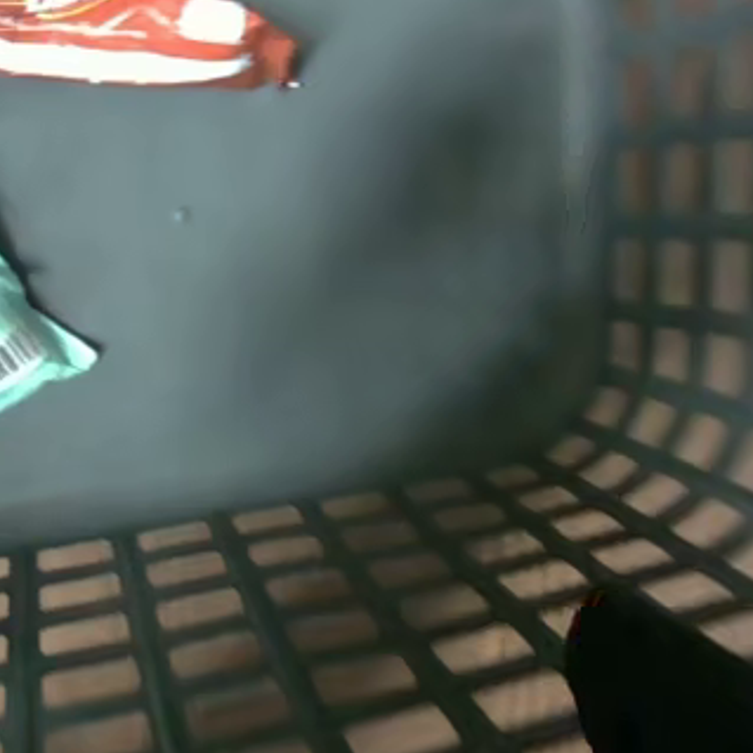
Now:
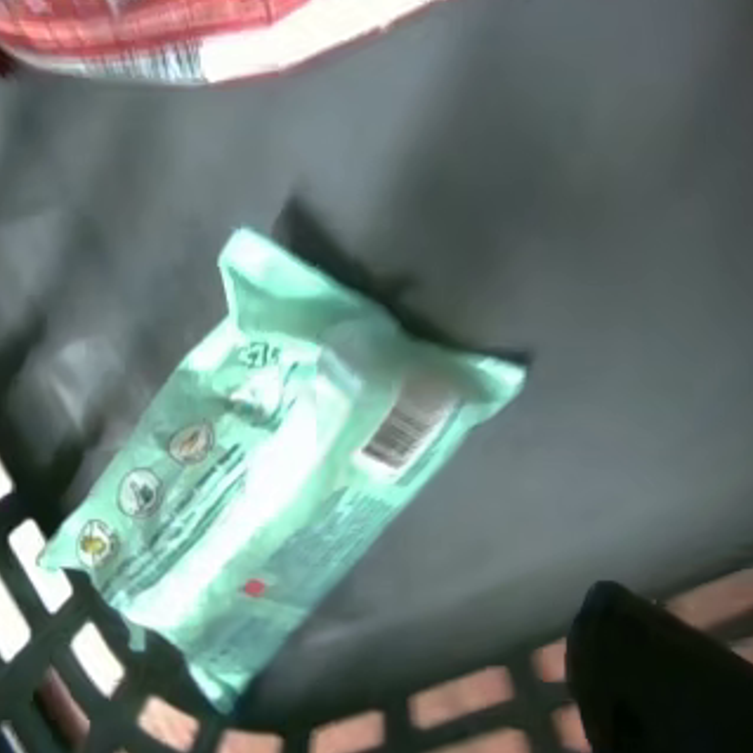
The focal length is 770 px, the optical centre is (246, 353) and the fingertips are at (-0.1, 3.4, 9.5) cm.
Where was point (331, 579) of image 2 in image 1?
out of view
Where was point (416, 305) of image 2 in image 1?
[38, 284]
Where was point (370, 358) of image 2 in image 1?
out of view
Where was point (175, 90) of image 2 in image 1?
out of view
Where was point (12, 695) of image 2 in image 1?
out of view
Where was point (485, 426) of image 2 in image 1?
[57, 383]
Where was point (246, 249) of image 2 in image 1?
out of view
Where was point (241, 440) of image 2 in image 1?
out of view
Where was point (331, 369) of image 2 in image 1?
out of view
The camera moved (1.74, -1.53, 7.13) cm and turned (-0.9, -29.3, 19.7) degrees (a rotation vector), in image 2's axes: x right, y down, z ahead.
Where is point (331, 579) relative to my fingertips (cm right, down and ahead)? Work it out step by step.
Same point in image 1: out of view, so can't triangulate
Depth ≈ 21.1 cm
Right of the camera = (x − centre x) × depth ÷ focal length = (331 − 246) × 21.1 ÷ 770 = 2.3 cm
Down from the camera = (y − centre y) × depth ÷ focal length = (579 − 353) × 21.1 ÷ 770 = 6.2 cm
From the fingertips = (right, down, depth) − fingertips = (2.3, 6.2, 21.1) − (-0.1, 3.4, 9.5) = (2.4, 2.8, 11.6) cm
Between the fingers? no
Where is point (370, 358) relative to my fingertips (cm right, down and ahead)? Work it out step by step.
Same point in image 1: out of view, so can't triangulate
Depth ≈ 18.9 cm
Right of the camera = (x − centre x) × depth ÷ focal length = (370 − 246) × 18.9 ÷ 770 = 3.0 cm
Down from the camera = (y − centre y) × depth ÷ focal length = (358 − 353) × 18.9 ÷ 770 = 0.1 cm
From the fingertips = (right, down, depth) − fingertips = (3.0, 0.1, 18.9) − (-0.1, 3.4, 9.5) = (3.1, -3.3, 9.4) cm
Between the fingers? no
